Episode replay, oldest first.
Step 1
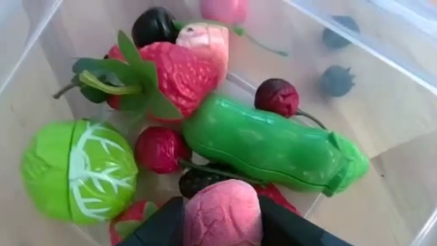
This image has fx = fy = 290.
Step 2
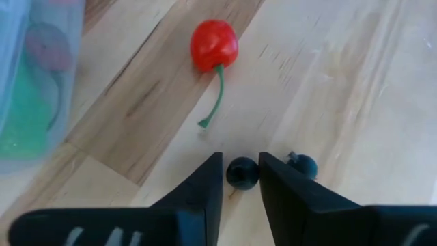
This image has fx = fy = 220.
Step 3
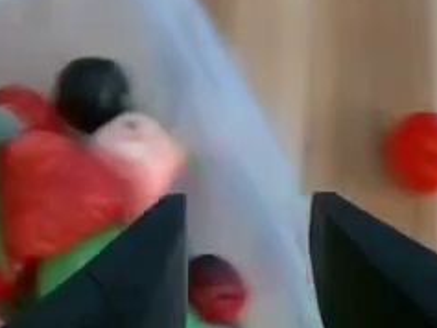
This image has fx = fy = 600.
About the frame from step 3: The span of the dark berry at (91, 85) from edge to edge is 0.022 meters.
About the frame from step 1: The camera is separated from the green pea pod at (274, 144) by 0.113 meters.
